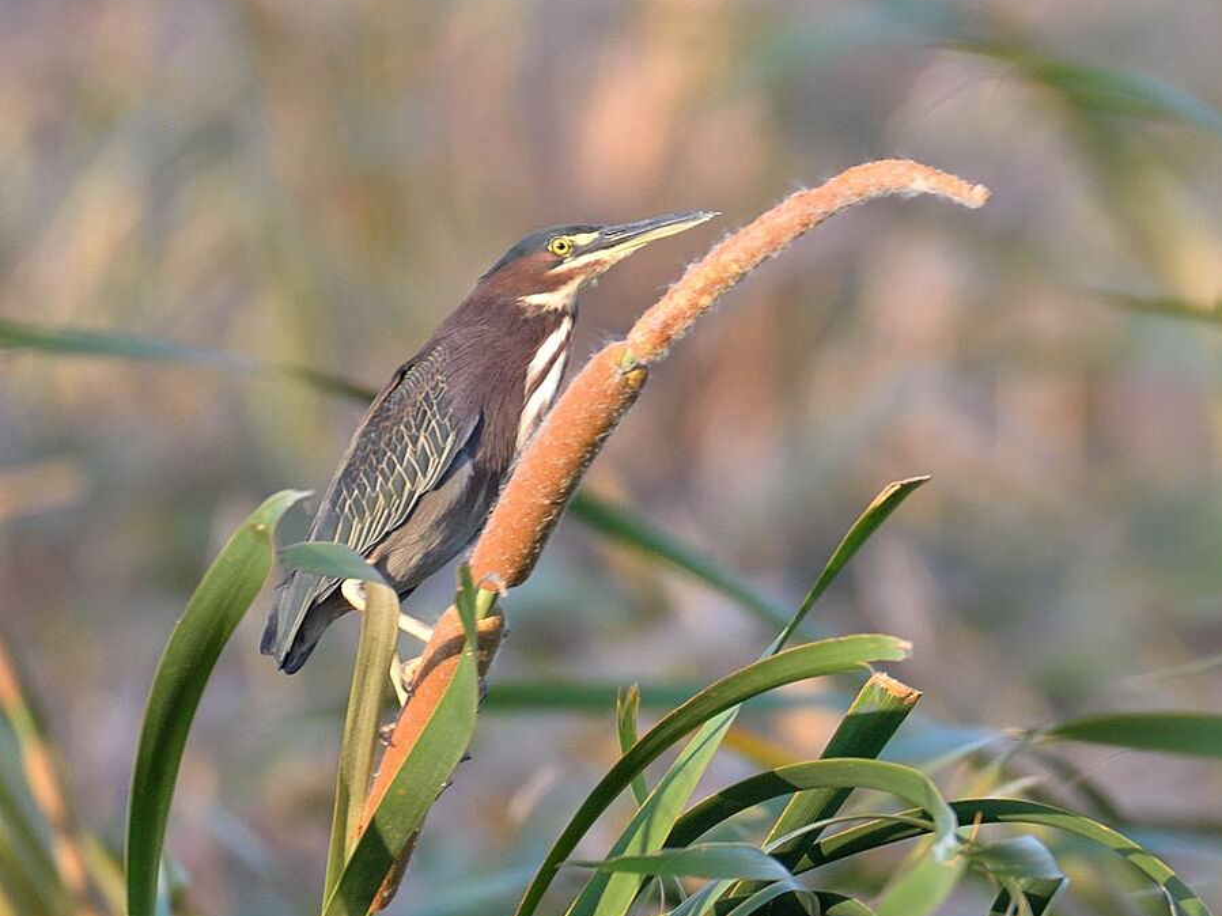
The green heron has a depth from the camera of 1.49 m.
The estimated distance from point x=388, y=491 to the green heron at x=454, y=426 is 0.08 m.
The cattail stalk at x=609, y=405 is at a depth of 1.26 m.
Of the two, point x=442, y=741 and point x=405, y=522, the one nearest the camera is point x=442, y=741.
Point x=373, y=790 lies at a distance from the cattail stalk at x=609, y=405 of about 0.26 m.
